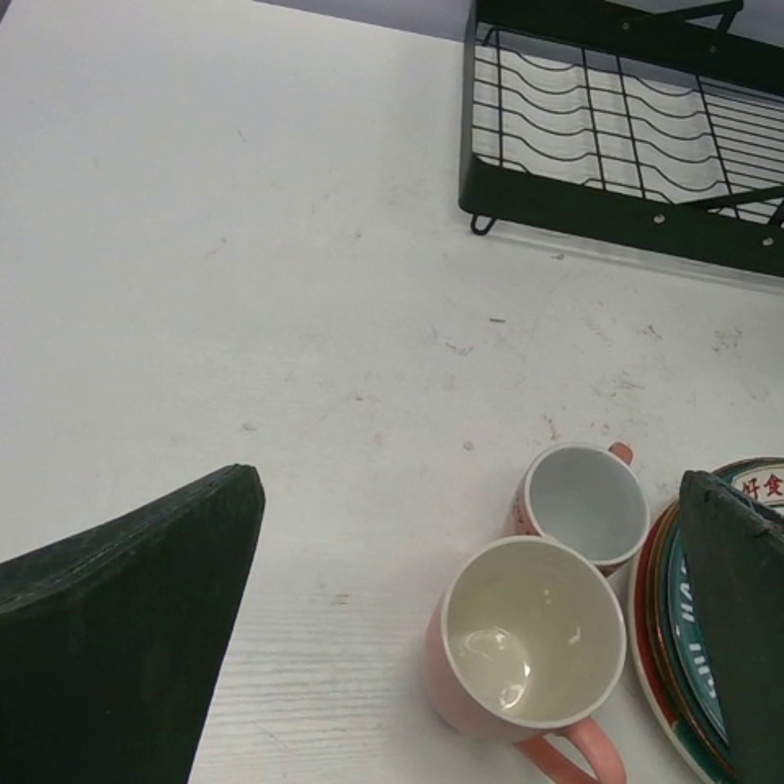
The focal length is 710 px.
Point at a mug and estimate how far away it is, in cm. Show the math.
Position in the image: (580, 505)
Endpoints: (526, 470), (649, 524)
Apparent span = sqrt((649 - 526)^2 + (524 - 470)^2) = 134 px
Physical span: about 6.8 cm
Depth = focal length * physical span / apparent span = 710 * 6.8 / 134 = 36.0 cm
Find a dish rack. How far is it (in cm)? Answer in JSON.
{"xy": [672, 138], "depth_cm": 69.2}
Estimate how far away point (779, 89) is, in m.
0.748
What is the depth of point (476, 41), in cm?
64.5
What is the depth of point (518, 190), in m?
0.528
